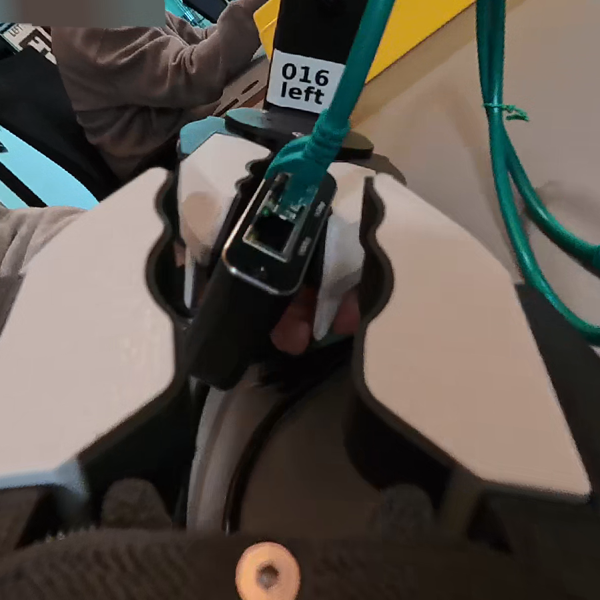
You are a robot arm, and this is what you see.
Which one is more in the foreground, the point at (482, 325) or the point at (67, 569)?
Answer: The point at (67, 569).
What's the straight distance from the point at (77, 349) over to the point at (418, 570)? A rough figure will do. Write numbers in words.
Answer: Five centimetres.
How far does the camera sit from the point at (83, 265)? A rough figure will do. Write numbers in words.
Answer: Nine centimetres.
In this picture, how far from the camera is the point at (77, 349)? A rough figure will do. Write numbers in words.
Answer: Eight centimetres.
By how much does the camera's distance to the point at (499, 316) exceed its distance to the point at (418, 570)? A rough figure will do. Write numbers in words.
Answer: Three centimetres.
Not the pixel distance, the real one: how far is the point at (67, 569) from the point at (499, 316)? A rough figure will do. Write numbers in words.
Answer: Seven centimetres.
